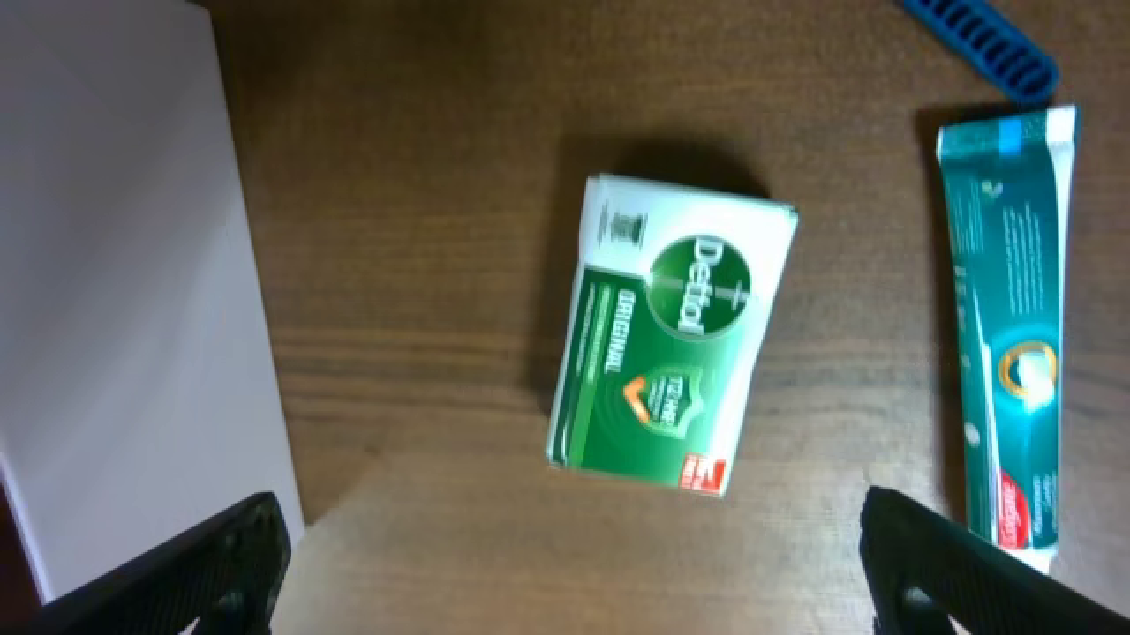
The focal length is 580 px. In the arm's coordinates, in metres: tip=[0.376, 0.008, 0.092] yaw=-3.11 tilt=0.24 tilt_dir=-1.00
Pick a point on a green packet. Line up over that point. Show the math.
Green packet: pixel (684, 246)
Where the gripper would land: (592, 382)
Offset right in the picture ~ 0.023 m
Offset up in the picture ~ 0.040 m
Picture right, in the arm's axes = (cos(yaw), sin(yaw)) = (cos(-3.11), sin(-3.11)) = (-1.000, -0.032)
Picture up, in the arm's axes = (-sin(yaw), cos(yaw)) = (0.032, -1.000)
Move = offset right * picture right + offset up * picture up = 0.023 * (-1.000, -0.032) + 0.040 * (0.032, -1.000) = (-0.022, -0.041) m
New position = tip + move = (0.376, 0.008) + (-0.022, -0.041) = (0.354, -0.033) m
Length of the move = sqrt((-0.022)**2 + (-0.041)**2) = 0.047 m
Already lined up (within 0.02 m)? 0.047 >= 0.02, so no
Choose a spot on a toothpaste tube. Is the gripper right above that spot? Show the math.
Toothpaste tube: pixel (1007, 157)
Where the gripper would land: (592, 382)
Offset right in the picture ~ 0.110 m
Offset up in the picture ~ 0.065 m
Picture right, in the arm's axes = (cos(yaw), sin(yaw)) = (cos(-3.11), sin(-3.11)) = (-1.000, -0.032)
Picture up, in the arm's axes = (-sin(yaw), cos(yaw)) = (0.032, -1.000)
Move = offset right * picture right + offset up * picture up = 0.110 * (-1.000, -0.032) + 0.065 * (0.032, -1.000) = (-0.108, -0.069) m
New position = tip + move = (0.376, 0.008) + (-0.108, -0.069) = (0.268, -0.061) m
Length of the move = sqrt((-0.108)**2 + (-0.069)**2) = 0.128 m
Lined up (within 0.02 m)? 0.128 >= 0.02, so no
